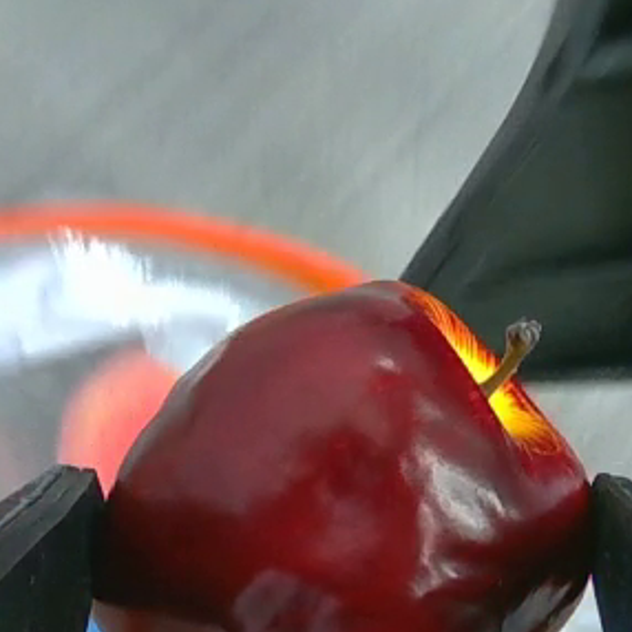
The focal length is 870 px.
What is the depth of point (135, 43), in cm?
40.5
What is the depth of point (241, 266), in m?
0.41
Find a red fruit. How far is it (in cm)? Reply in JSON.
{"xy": [345, 546], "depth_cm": 11.7}
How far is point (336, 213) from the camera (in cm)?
43.0
